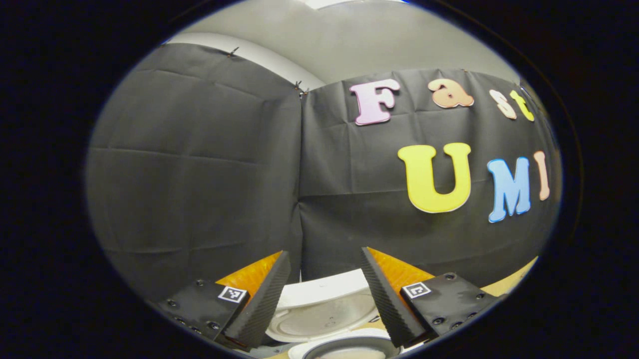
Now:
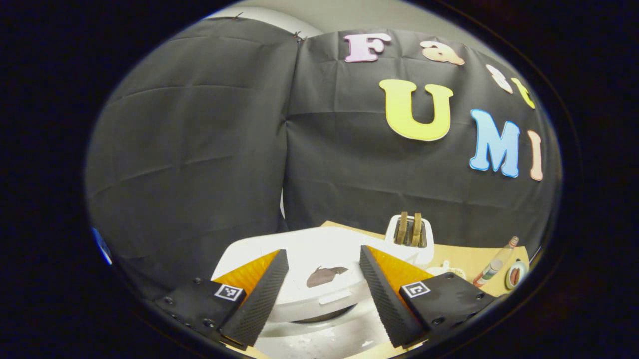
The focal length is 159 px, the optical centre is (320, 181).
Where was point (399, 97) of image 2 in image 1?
[420, 168]
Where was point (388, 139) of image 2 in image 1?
[410, 216]
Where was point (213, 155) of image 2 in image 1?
[224, 242]
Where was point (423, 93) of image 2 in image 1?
[442, 156]
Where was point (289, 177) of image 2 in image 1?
[307, 260]
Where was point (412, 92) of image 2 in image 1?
[432, 159]
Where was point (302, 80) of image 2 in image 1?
[312, 150]
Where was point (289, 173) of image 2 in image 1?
[307, 256]
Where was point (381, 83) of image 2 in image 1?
[400, 152]
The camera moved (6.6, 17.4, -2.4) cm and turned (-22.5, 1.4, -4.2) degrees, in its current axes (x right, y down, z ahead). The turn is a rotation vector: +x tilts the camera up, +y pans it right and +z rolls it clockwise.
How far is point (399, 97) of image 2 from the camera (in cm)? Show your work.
In image 1: (420, 168)
Lens distortion: too large to triangulate
Estimated depth: about 56.0 cm
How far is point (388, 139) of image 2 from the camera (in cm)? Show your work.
In image 1: (410, 216)
Lens distortion: too large to triangulate
Estimated depth: about 63.5 cm
